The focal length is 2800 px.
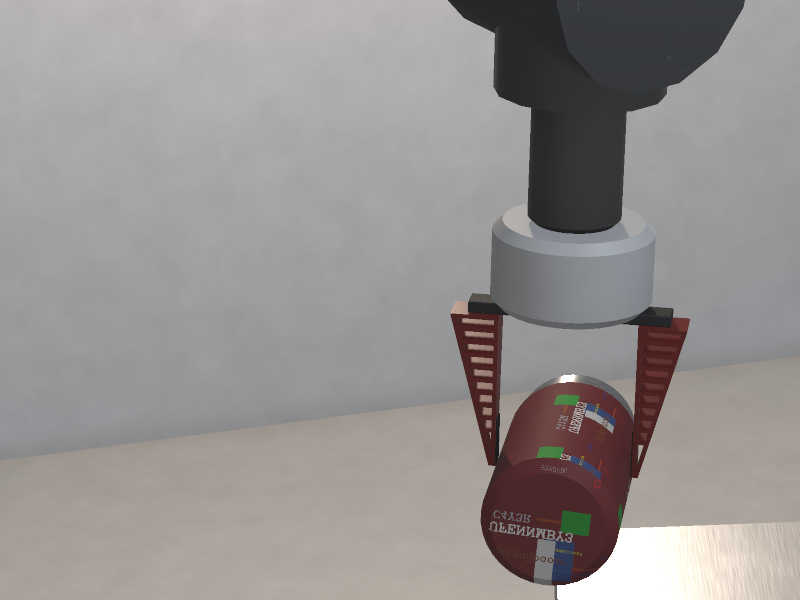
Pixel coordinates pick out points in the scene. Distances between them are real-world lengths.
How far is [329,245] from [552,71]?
2675mm

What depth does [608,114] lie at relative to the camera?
1352 millimetres

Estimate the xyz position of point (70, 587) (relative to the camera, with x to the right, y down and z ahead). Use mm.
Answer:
(-436, 380, 3697)

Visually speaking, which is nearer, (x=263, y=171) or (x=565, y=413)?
(x=565, y=413)

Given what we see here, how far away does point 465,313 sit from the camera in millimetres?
1408

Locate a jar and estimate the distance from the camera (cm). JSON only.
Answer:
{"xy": [560, 482], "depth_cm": 136.8}

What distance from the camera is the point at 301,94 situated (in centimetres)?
389.5

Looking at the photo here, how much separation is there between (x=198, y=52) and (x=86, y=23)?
6.27 inches

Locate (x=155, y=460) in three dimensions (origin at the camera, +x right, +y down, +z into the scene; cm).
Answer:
(-35.1, 23.0, 401.4)

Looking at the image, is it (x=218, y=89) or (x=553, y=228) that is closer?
(x=553, y=228)

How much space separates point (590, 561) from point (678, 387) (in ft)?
9.074

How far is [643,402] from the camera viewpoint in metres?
1.411

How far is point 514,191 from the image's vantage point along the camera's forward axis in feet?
13.156

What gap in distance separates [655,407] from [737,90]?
2.645 metres

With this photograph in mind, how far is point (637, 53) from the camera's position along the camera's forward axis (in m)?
1.306

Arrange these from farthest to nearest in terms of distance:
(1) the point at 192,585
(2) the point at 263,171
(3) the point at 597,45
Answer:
(2) the point at 263,171, (1) the point at 192,585, (3) the point at 597,45

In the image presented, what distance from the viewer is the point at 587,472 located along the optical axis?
4.492 feet

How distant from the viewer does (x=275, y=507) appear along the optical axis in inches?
152.14
